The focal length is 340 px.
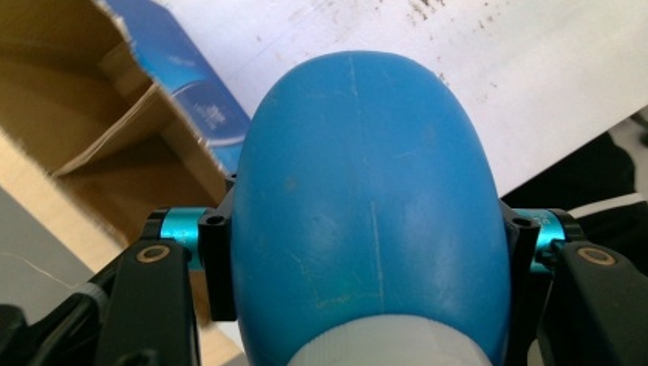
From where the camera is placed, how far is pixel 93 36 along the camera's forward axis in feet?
1.011

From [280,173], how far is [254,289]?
2.5 cm

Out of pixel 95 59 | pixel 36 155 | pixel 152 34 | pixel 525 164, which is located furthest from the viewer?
pixel 525 164

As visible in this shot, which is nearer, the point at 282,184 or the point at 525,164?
the point at 282,184

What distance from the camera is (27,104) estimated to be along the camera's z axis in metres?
0.238

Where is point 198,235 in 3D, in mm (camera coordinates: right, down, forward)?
(-31, 13, 84)

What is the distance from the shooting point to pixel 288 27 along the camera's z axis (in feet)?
1.143

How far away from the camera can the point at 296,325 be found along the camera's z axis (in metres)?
0.063

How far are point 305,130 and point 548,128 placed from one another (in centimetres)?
40.7

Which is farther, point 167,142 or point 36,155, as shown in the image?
point 167,142

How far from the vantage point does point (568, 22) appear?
35.2 centimetres

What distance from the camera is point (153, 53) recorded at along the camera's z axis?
225mm

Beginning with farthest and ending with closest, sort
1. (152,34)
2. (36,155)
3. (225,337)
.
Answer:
1. (225,337)
2. (152,34)
3. (36,155)

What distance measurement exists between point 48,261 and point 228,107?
1.253m

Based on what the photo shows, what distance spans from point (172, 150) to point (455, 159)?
0.365m

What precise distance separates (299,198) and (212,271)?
0.033 meters

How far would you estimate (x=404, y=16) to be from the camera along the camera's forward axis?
1.140 feet

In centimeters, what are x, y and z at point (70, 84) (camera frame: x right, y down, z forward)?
(-22.4, -8.7, 29.4)

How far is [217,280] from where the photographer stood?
0.085 m

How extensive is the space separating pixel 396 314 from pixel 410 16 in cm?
35.6

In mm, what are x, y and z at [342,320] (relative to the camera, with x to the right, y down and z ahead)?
(3, 25, 61)

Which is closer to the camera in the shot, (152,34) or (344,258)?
(344,258)

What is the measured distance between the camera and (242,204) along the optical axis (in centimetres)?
7.7
